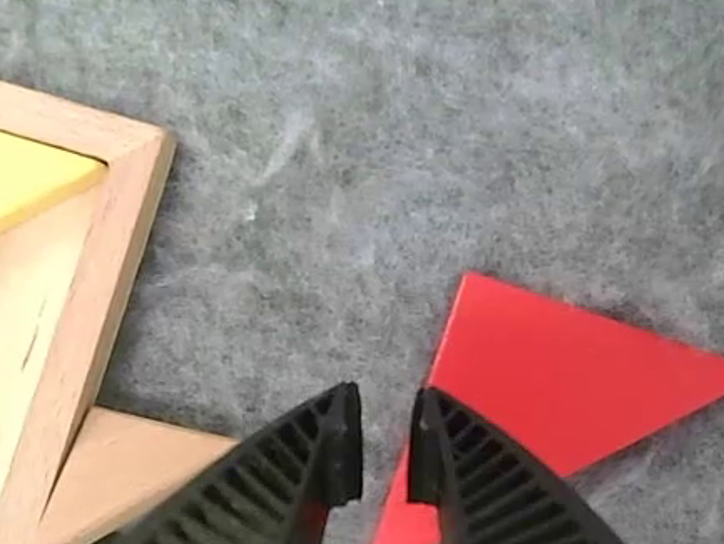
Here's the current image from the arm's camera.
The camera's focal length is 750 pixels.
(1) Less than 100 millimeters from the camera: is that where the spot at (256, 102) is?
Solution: nope
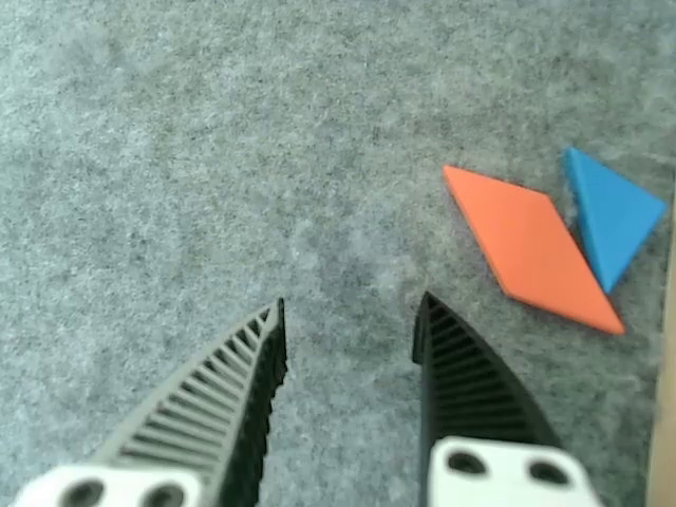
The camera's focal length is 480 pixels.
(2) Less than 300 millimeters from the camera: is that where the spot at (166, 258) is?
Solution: yep
